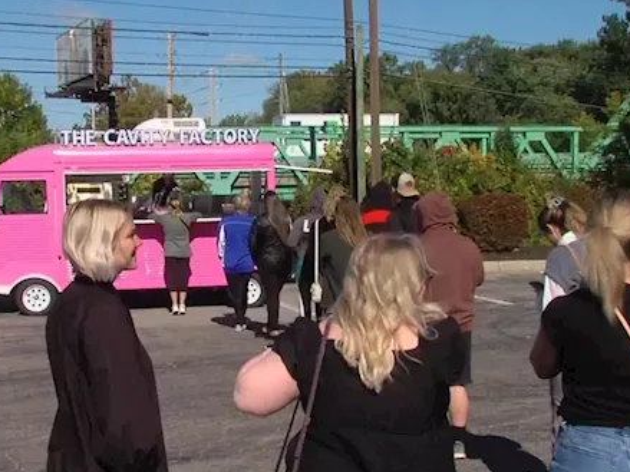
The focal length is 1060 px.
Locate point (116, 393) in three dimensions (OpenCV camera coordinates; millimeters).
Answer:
(-577, 460, 3095)

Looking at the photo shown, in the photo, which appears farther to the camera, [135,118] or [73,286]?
[135,118]

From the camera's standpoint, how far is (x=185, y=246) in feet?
46.8

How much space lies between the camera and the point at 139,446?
3.11 metres

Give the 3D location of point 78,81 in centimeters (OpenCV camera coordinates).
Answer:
(-1105, -723, 4956)

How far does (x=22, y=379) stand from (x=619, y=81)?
72606 millimetres

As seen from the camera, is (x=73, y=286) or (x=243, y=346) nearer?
(x=73, y=286)

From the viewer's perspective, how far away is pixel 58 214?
1496 cm

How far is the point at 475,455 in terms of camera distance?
689 centimetres

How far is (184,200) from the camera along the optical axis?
15.7 metres

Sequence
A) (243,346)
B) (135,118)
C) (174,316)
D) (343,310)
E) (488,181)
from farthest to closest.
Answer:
1. (135,118)
2. (488,181)
3. (174,316)
4. (243,346)
5. (343,310)

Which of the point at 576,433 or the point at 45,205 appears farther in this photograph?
the point at 45,205

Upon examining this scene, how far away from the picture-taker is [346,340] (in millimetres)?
2927

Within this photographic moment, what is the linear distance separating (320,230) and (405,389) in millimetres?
6167

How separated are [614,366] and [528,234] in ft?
69.7

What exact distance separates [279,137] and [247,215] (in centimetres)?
1981

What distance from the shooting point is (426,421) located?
2985 mm

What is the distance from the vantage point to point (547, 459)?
677cm

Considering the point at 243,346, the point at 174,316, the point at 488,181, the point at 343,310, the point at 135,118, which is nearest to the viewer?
the point at 343,310

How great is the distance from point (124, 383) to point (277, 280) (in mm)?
8569

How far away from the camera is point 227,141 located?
16219 millimetres

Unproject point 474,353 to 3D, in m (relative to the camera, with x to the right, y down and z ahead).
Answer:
(1.65, 1.22, 10.93)

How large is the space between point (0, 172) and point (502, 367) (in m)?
8.10
